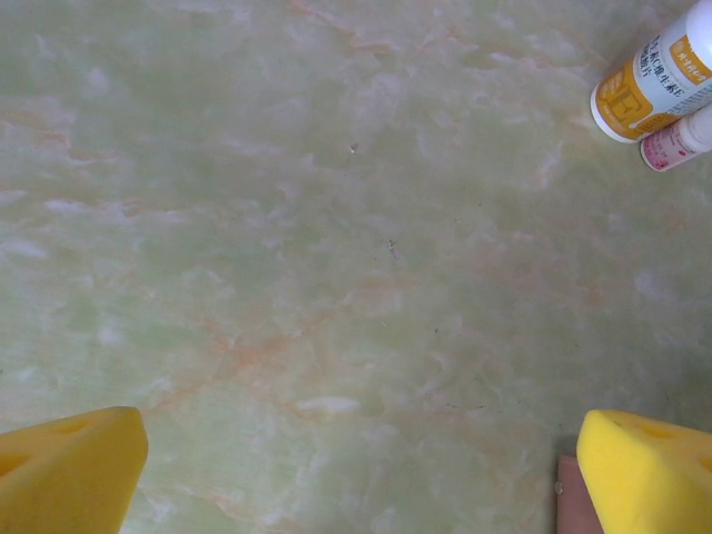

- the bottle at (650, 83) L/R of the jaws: Right
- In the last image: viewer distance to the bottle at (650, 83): 0.259 metres
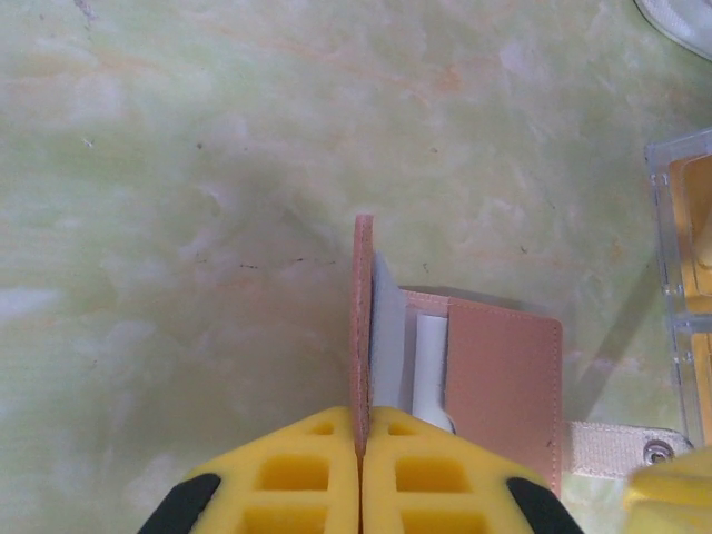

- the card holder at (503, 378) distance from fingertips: 0.093 metres
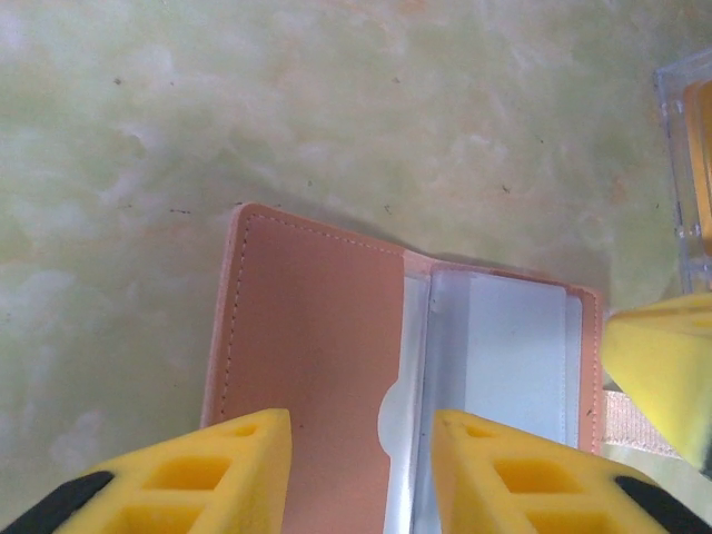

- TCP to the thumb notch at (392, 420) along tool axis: 0.029 metres
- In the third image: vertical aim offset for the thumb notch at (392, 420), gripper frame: Down 0.039 metres
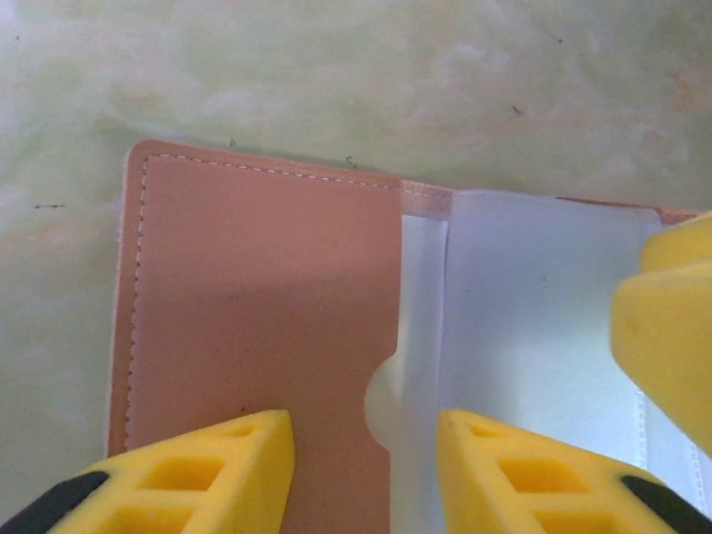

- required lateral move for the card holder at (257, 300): Left
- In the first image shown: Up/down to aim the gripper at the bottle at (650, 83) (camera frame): Up
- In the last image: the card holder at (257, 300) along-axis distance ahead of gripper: 0.010 metres
